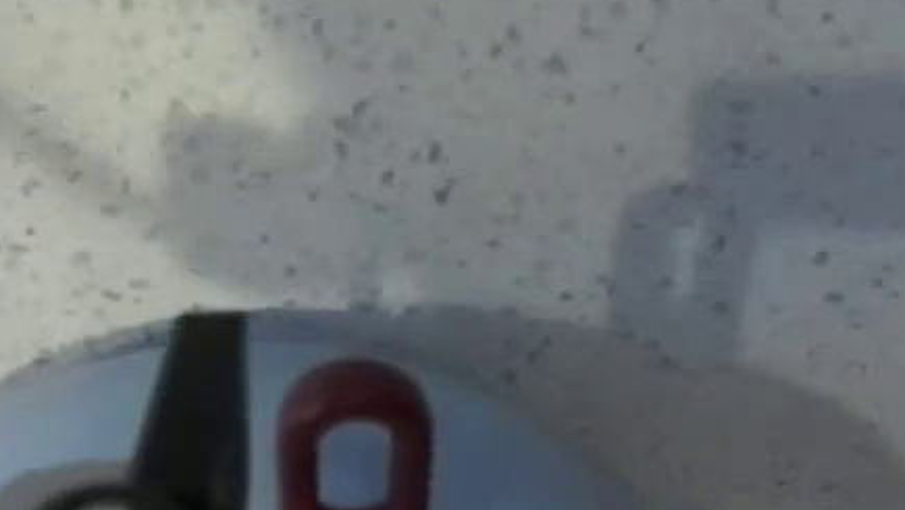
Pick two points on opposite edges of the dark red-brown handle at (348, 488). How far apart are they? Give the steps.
Actual size ≈ 1.9 cm
Edges: (280, 484), (430, 493)
Apparent size = √((430 - 280)² + (493 - 484)²) = 150 px
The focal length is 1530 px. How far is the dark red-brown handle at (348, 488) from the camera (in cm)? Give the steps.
Distance from the camera = focal length × actual size / apparent size = 1530 × 1.9 / 150 = 19.4 cm
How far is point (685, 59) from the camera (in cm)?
24.1
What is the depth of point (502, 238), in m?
0.260
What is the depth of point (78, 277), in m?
0.258
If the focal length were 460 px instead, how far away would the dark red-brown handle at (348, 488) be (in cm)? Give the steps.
Distance from the camera = focal length × actual size / apparent size = 460 × 1.9 / 150 = 5.8 cm
